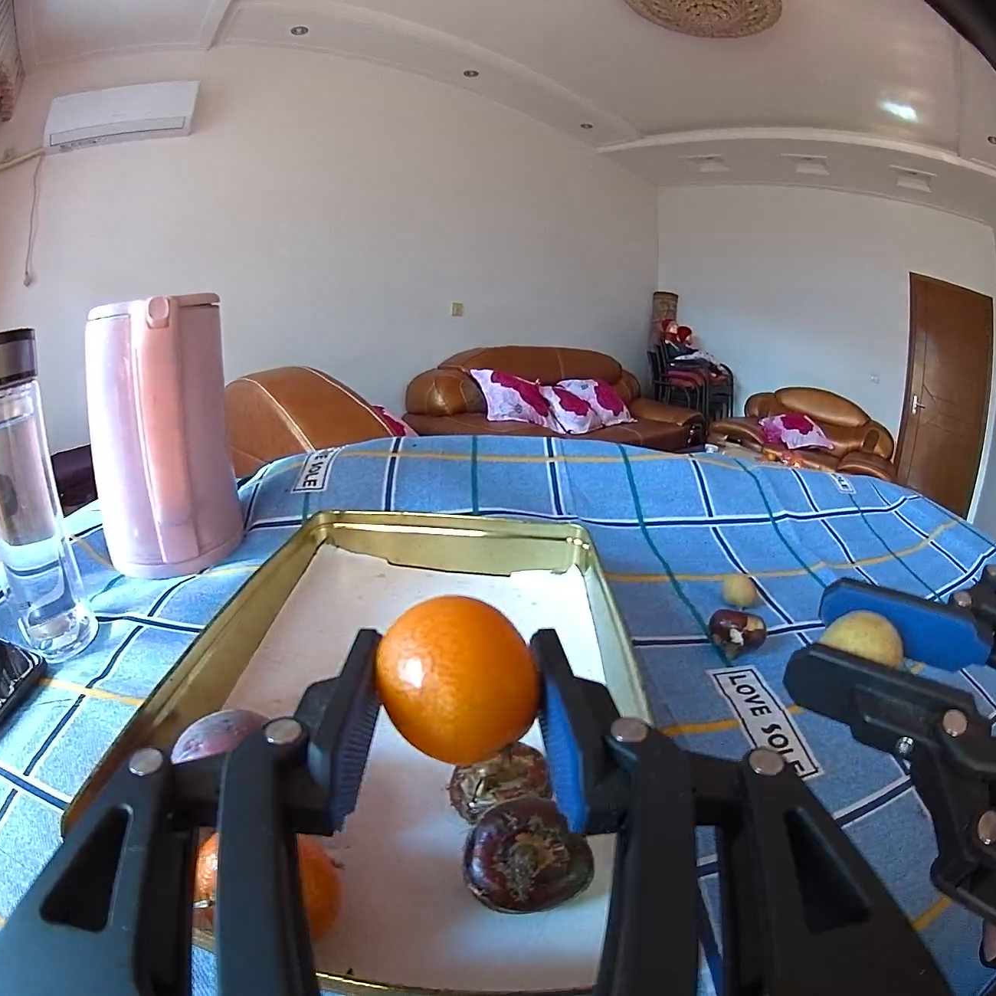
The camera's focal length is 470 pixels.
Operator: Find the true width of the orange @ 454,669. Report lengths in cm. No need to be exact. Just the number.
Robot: 3
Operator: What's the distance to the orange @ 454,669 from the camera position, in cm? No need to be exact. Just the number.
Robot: 9
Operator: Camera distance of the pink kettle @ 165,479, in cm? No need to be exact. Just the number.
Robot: 27
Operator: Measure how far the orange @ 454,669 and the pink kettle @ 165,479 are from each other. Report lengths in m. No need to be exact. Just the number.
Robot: 0.27
